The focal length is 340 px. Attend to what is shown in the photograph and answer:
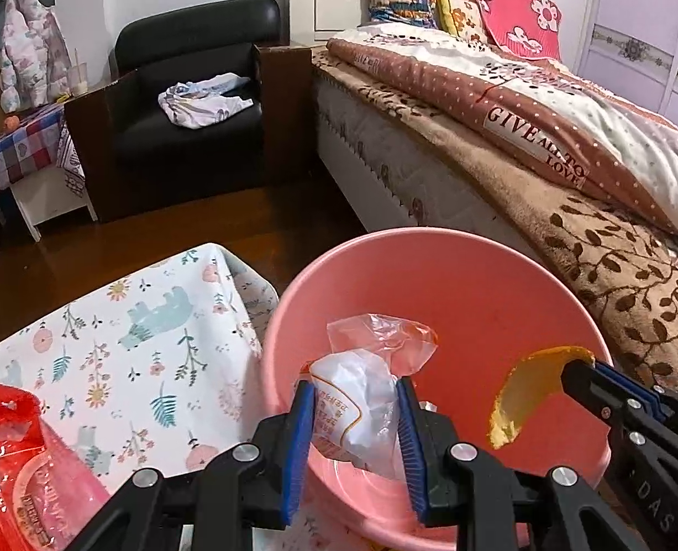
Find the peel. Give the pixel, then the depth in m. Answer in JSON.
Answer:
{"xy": [525, 391], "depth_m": 0.150}

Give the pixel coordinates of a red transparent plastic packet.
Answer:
(16,468)

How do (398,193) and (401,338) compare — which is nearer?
(401,338)

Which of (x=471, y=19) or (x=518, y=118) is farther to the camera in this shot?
(x=471, y=19)

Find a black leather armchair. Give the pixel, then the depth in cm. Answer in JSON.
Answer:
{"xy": [187, 151], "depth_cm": 106.6}

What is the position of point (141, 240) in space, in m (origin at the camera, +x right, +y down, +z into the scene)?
(-0.711, -0.136, 1.073)

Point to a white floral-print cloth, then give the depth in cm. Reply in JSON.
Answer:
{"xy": [143, 324], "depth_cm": 22.6}

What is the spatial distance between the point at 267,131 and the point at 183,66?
2.026ft

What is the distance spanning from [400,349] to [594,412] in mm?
97

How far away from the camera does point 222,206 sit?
119.1 centimetres

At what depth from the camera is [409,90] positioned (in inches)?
25.32

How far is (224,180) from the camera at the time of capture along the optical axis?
1.196 meters

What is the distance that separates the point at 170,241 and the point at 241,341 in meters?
1.003

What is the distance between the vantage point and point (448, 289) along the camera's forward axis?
0.275 metres

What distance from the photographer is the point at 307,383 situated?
11.7 cm

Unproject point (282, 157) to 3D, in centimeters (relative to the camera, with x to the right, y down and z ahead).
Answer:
(-21.4, -44.4, 121.1)

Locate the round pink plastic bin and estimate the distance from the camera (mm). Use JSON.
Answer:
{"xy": [442, 291], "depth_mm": 276}

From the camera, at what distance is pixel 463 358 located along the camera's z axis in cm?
30.4

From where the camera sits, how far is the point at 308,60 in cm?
100.1

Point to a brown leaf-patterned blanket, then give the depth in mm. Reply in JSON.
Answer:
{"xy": [646, 269], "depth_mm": 268}

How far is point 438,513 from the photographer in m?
0.060

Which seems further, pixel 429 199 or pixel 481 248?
pixel 429 199

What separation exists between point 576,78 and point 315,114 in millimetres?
1460
